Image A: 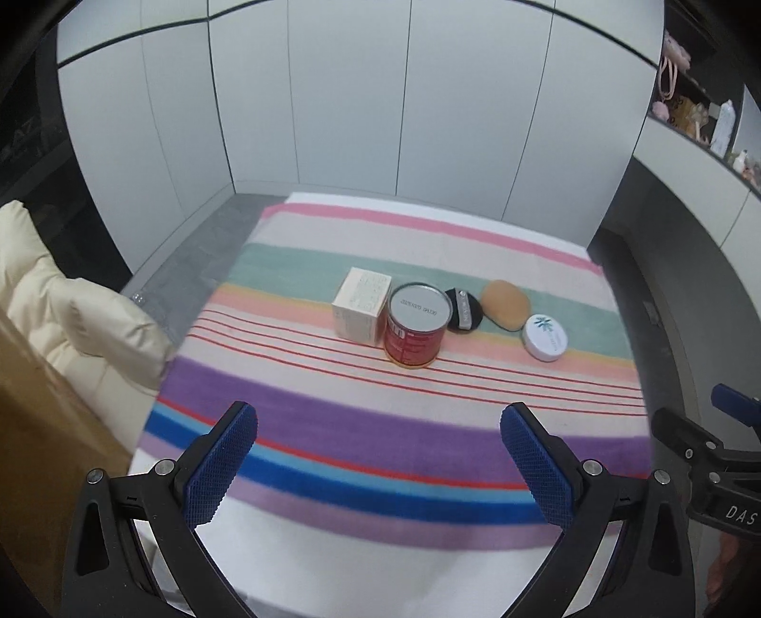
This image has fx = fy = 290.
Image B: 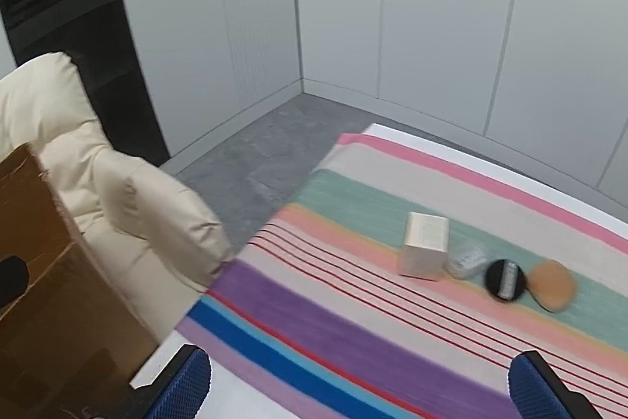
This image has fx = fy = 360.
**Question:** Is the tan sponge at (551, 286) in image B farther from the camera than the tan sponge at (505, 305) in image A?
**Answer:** Yes

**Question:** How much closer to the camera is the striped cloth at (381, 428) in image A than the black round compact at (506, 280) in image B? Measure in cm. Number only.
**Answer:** 14.2

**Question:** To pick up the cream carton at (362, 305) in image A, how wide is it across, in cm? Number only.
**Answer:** 4.6

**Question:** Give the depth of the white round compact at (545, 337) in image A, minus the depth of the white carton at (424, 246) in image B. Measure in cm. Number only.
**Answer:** -7.9

